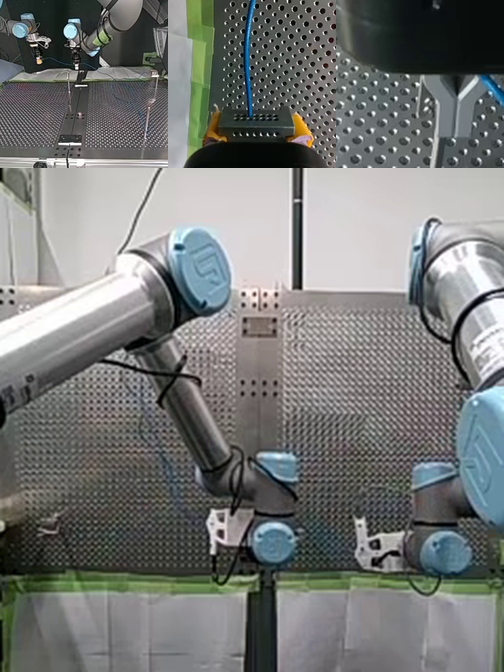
<question>Find the real distance, not the image one, between the surface at [486, 161] and the surface at [339, 126]. Answer in cm. Number only.</question>
<answer>12.9</answer>
<question>Need to know the nearer one: the surface at [386, 106] or the surface at [440, 164].</question>
<answer>surface at [440, 164]</answer>
<question>Depth reading at the surface at [390, 94]? Answer in cm. Number only.</question>
<answer>40.6</answer>
<question>Estimate depth: the surface at [339, 126]. Answer in cm. Number only.</question>
<answer>37.4</answer>
<question>Measure the straight-line distance from the surface at [343, 70] to the surface at [390, 94]. Answer in cm. Number only.</question>
<answer>5.6</answer>
<question>Is the distance from the camera to the surface at [486, 161] smaller than the distance from the camera to the surface at [343, 70]? Write 1 for yes and 0 for no.</question>
<answer>1</answer>
<question>How far is the surface at [497, 144] from where the picture was taken? Answer in cm. Number only.</question>
<answer>37.6</answer>
